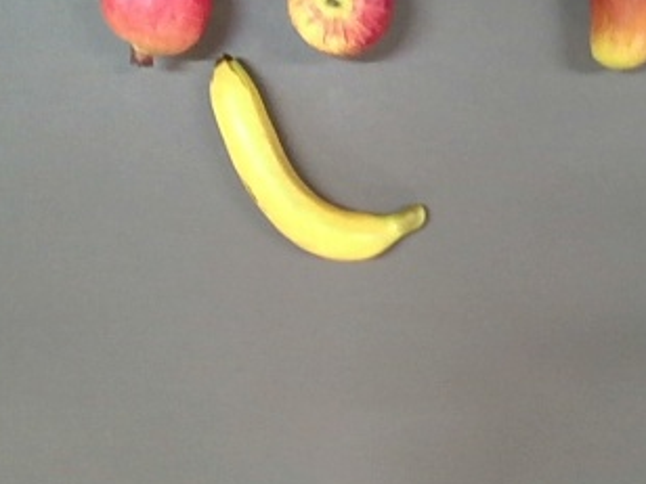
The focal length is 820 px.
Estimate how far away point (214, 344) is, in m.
0.675
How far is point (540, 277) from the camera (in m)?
0.631
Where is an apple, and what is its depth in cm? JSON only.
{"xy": [340, 1], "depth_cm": 53.7}
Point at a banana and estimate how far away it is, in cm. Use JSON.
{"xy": [296, 181], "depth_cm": 61.1}
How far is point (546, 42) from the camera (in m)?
0.589
